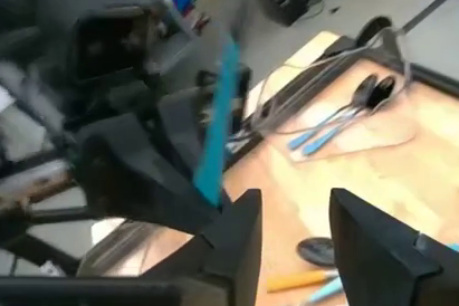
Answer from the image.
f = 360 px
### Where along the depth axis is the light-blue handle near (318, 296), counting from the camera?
It's roughly 456 mm from the lens.

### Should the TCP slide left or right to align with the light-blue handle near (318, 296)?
For the light-blue handle near (318, 296), it's right.

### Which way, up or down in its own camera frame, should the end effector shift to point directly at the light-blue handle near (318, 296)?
Nudge it down.

